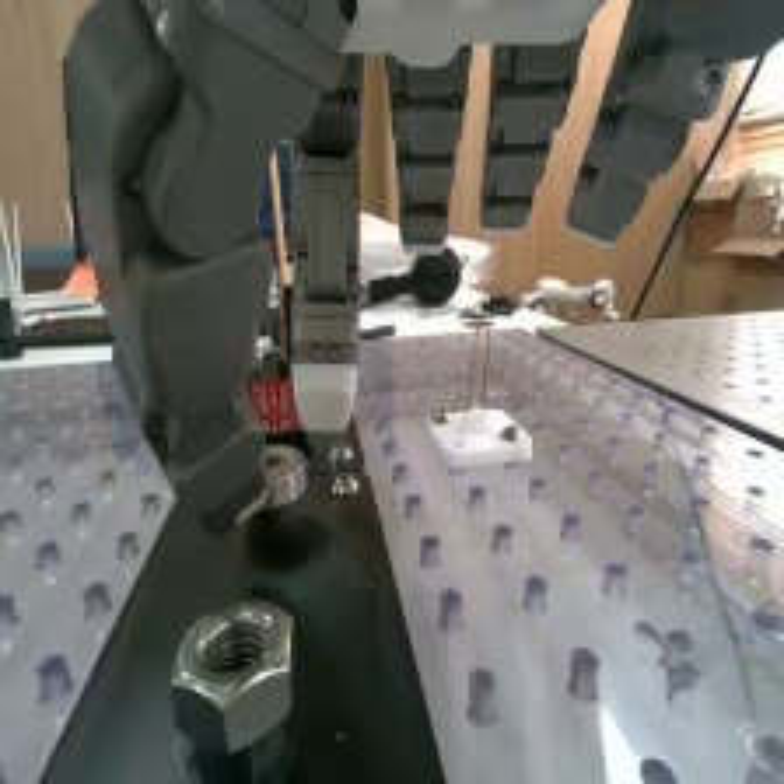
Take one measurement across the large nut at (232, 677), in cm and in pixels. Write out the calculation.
Physical span ≈ 1.8 cm
Opposite edges: (173, 677), (292, 677)
Span in the image = 292 - 173 = 119 px
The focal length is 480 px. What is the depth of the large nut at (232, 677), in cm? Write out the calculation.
Distance from the camera = focal length * physical span / span in the image = 480 * 1.8 / 119 = 7.3 cm
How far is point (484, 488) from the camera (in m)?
0.184
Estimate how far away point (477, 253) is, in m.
1.155
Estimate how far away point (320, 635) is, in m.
0.109
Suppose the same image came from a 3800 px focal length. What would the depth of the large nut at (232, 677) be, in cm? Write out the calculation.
Distance from the camera = focal length * physical span / span in the image = 3800 * 1.8 / 119 = 57.5 cm
